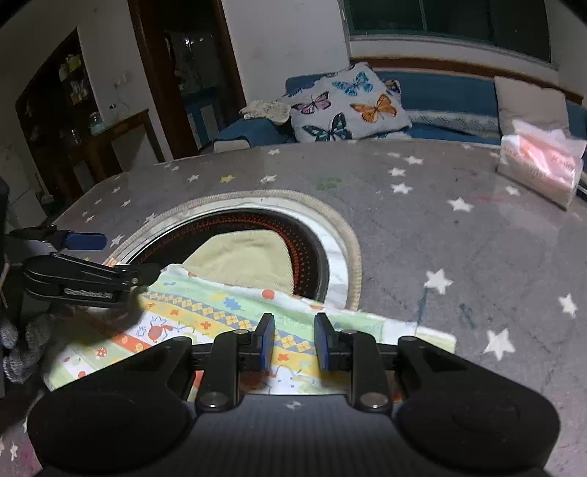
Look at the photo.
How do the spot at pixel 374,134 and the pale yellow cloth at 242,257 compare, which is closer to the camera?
the pale yellow cloth at 242,257
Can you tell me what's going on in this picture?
A black gripper is over a patterned pastel cloth on a grey surface dotted with white stars, with a blue seat and cushions behind it.
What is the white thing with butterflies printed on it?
A cushion
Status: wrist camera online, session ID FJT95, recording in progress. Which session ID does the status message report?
FJT95
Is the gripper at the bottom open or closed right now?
Open
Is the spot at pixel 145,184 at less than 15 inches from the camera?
no
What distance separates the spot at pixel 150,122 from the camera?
~80.9 inches
